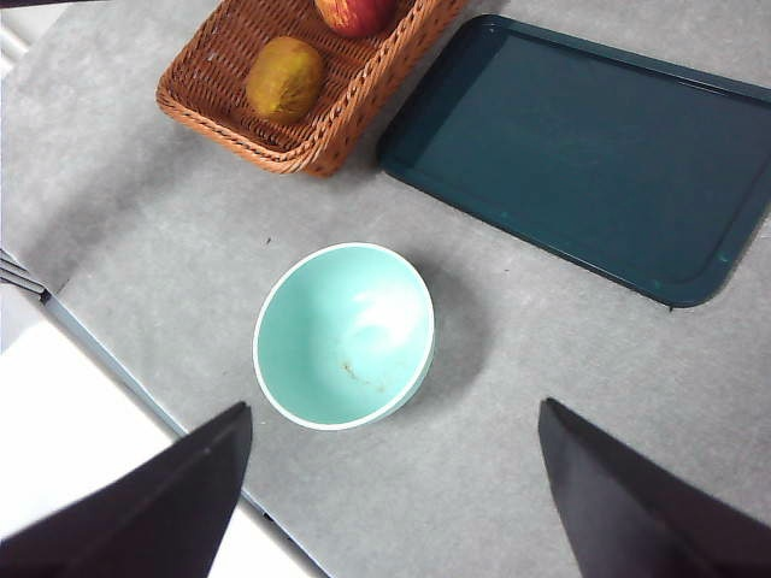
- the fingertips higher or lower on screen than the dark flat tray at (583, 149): lower
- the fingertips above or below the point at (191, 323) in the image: below
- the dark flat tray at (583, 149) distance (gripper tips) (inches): 13
